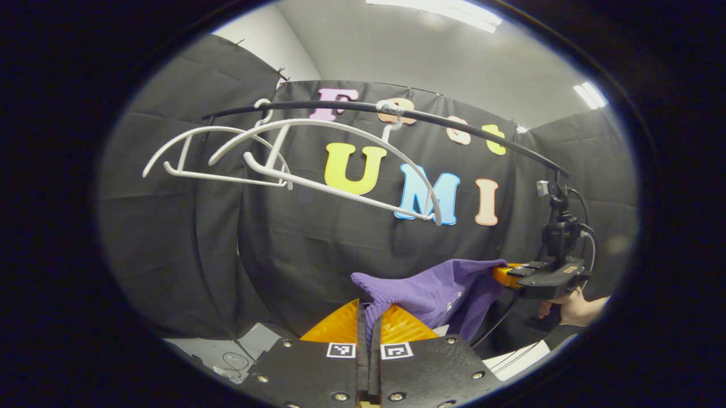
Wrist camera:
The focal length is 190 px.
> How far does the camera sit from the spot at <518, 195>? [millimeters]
829 mm
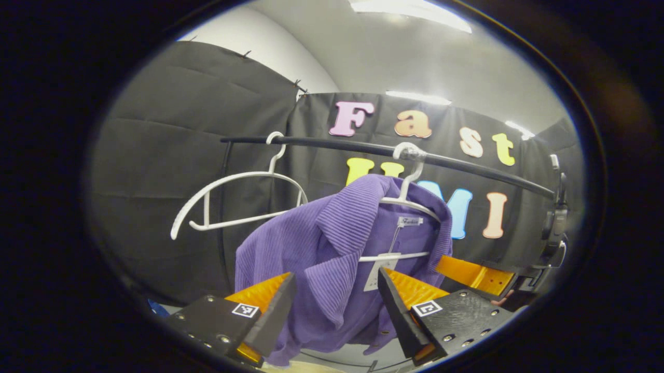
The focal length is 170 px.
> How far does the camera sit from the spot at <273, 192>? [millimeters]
1004 mm
